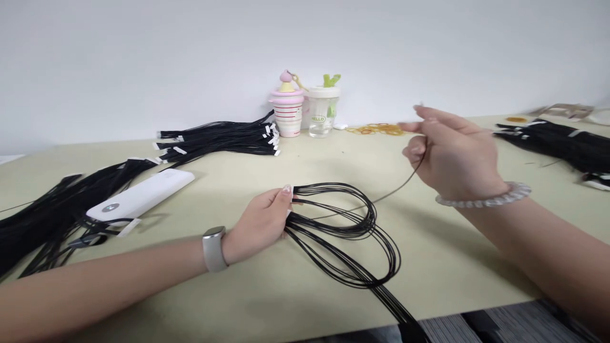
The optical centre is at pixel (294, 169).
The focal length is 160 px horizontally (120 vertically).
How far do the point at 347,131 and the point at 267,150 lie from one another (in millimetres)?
315

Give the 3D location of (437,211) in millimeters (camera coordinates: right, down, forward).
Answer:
(233, 90, 255)

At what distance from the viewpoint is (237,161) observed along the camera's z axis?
0.395 meters

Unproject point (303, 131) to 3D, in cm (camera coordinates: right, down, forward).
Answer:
(3.4, -18.4, 55.5)

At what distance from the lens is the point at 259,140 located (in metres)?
0.459

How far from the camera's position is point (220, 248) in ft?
0.528

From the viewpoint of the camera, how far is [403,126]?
7.52 inches

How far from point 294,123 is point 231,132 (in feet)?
0.661

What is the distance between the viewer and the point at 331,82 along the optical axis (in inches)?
16.37

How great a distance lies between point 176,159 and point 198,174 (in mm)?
123

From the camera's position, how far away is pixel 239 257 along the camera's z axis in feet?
0.544

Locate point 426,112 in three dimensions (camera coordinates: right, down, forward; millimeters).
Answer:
(155, -91, 184)

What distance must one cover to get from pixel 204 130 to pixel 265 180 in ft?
1.165

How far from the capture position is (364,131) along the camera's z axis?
0.555 meters

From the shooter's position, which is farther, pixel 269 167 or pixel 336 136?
pixel 336 136

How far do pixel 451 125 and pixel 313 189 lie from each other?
0.186 m

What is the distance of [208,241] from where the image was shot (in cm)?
16.4

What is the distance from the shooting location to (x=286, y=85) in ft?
1.382

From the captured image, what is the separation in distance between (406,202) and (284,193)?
21.8 cm
